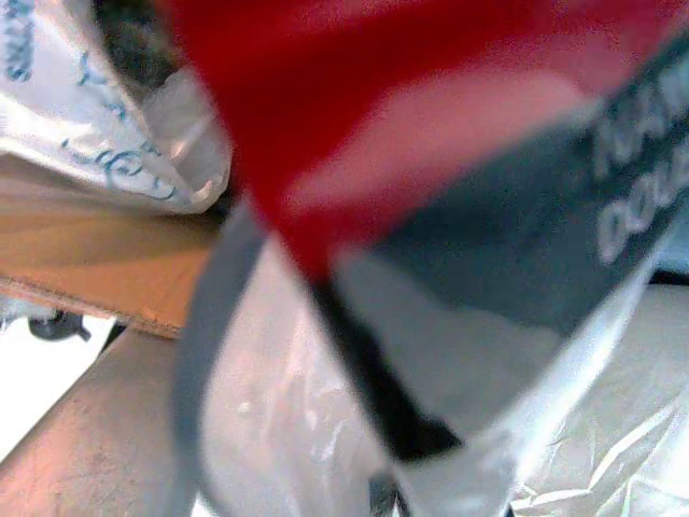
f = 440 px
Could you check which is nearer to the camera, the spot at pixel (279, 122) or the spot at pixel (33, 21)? the spot at pixel (279, 122)
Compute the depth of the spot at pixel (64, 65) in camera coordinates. around 20.2cm
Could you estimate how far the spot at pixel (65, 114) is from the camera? around 21.1cm
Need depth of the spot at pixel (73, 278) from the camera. around 20.9cm
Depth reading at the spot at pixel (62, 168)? around 21.9cm
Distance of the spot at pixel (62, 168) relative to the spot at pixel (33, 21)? around 6.6cm
